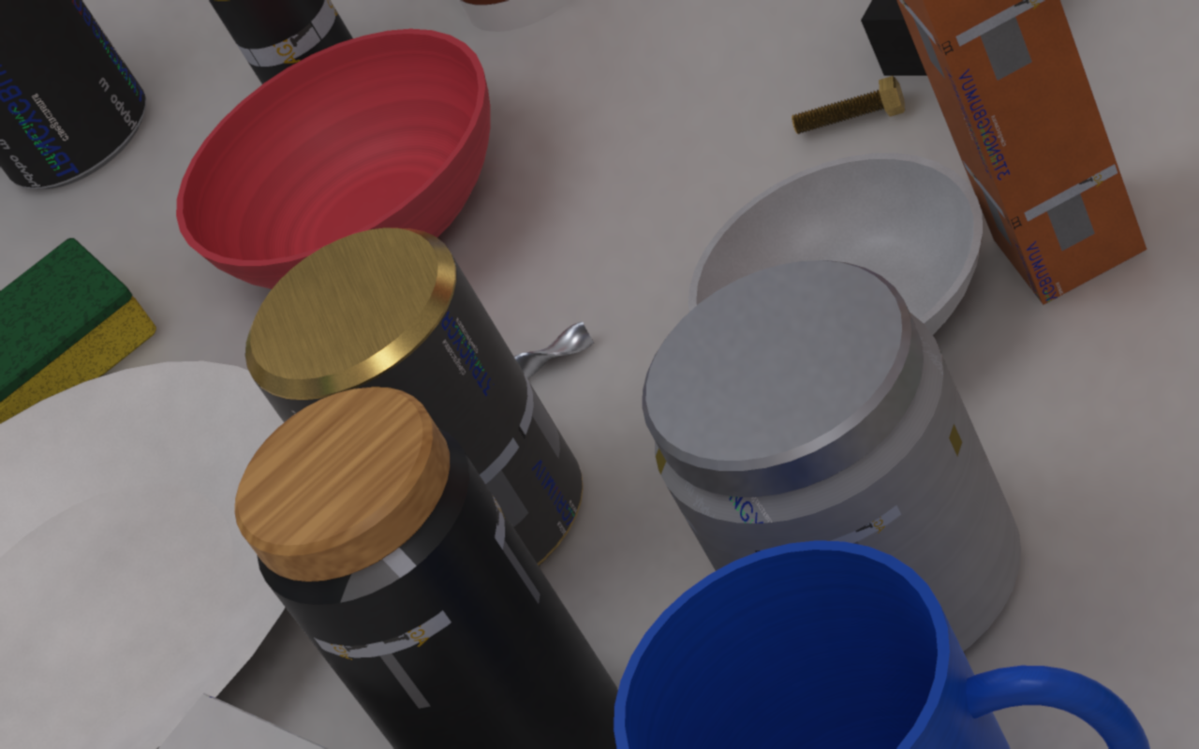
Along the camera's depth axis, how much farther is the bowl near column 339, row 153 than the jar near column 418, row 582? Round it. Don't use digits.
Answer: fourteen inches
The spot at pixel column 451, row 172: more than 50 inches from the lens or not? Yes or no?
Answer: no
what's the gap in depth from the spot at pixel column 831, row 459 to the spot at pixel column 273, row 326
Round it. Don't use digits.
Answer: five inches
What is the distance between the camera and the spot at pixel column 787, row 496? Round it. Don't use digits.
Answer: twenty-six inches
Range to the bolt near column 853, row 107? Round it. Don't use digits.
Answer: thirty-five inches
